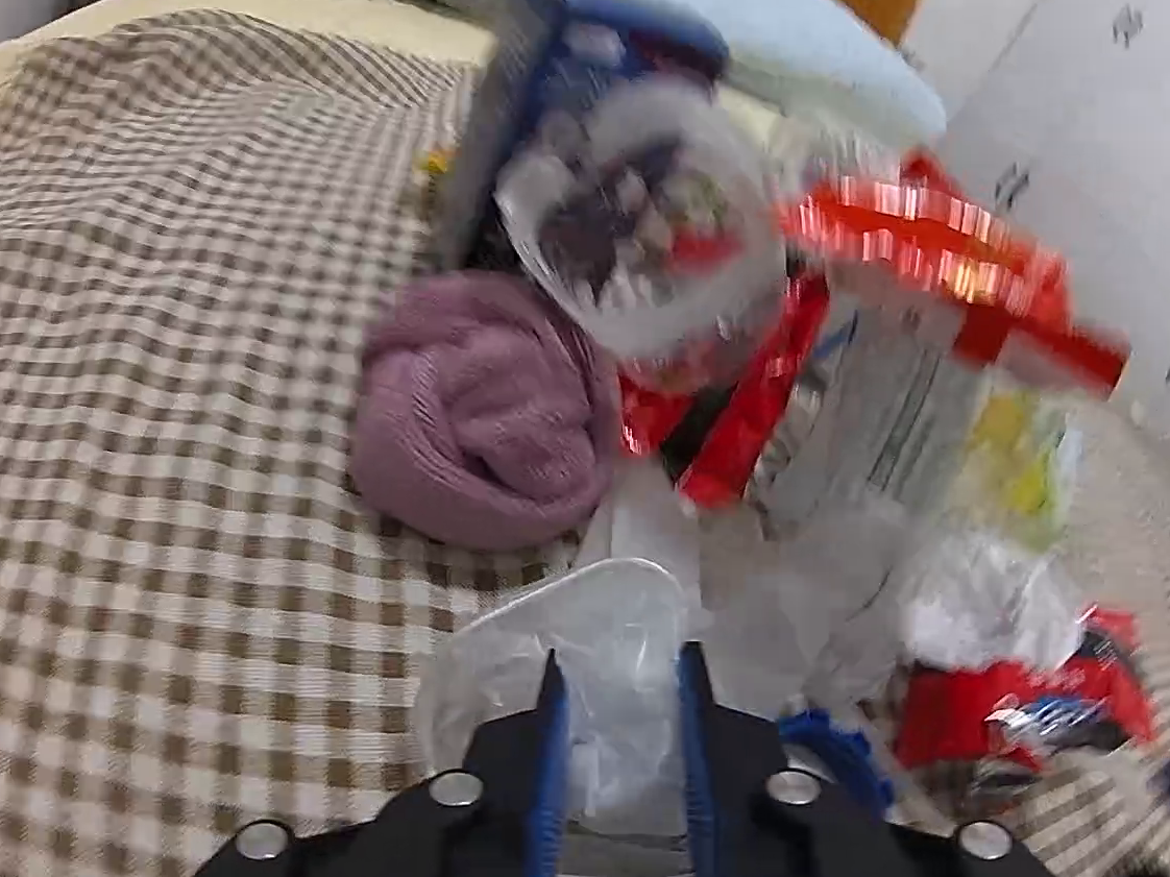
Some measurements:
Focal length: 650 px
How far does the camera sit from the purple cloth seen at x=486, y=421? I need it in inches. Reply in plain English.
The camera sees the purple cloth seen at x=486, y=421 at a depth of 5.9 inches.
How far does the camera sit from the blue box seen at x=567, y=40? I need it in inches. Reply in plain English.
The camera sees the blue box seen at x=567, y=40 at a depth of 5.8 inches.
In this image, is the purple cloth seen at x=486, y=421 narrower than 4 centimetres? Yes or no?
No.
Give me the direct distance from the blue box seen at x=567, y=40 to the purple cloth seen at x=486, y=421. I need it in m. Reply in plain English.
As the crow flies, the blue box seen at x=567, y=40 to the purple cloth seen at x=486, y=421 is 0.113 metres.
